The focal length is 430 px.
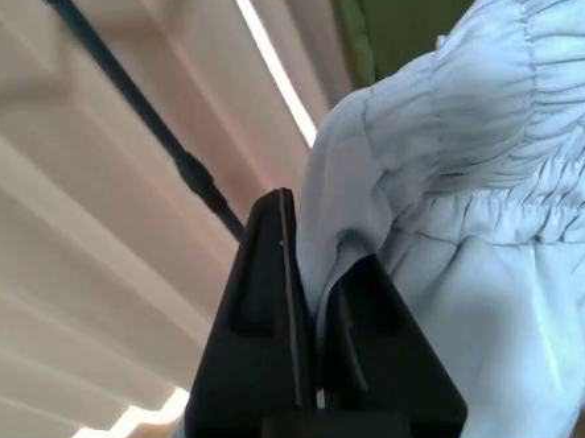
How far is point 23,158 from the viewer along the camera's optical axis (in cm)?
60.6

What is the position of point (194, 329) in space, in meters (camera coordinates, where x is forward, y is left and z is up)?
(1.086, 0.252, -0.280)

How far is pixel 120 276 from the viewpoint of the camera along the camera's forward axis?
900 mm

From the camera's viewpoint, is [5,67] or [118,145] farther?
[118,145]

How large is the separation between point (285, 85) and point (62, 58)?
0.32 metres

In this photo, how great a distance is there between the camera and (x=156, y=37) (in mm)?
607

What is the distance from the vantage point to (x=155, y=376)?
3.717 feet

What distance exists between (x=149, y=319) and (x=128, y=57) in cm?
65.6

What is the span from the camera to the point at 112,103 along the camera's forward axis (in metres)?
0.63

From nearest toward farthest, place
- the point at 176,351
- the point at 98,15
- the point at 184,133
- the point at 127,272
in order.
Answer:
1. the point at 98,15
2. the point at 184,133
3. the point at 127,272
4. the point at 176,351

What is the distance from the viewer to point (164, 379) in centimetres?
116.3

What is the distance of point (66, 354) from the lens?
3.172 ft

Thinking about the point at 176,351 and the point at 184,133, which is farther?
the point at 176,351

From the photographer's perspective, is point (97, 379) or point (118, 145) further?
point (97, 379)

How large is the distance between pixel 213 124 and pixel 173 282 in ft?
1.16

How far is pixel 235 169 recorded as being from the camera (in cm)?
79.8

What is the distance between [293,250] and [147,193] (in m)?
0.72

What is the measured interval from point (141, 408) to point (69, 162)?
2.918ft

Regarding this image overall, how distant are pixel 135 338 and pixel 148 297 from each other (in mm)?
127

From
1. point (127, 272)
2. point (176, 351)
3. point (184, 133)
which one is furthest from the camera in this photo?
point (176, 351)

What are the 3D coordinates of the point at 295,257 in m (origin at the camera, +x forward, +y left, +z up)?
(0.099, 0.000, -0.009)

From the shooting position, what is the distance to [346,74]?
0.70m

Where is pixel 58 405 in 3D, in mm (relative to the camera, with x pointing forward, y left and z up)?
(1116, 632, -505)
